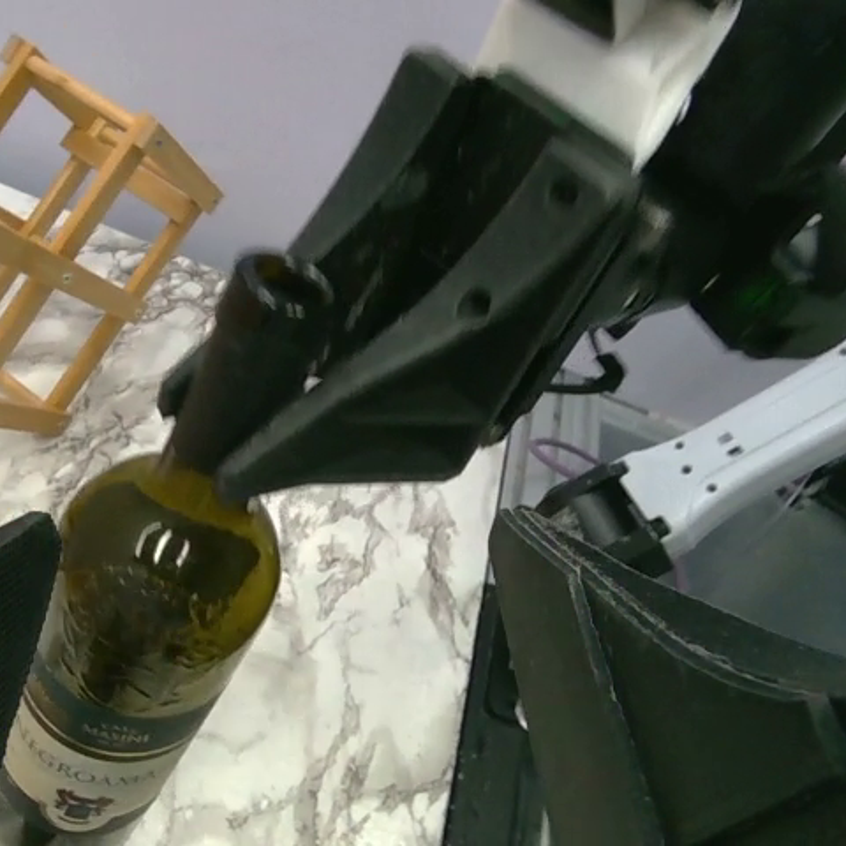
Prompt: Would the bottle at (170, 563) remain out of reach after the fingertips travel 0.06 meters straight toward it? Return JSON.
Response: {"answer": true}

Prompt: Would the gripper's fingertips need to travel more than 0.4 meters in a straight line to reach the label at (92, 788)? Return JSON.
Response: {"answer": false}

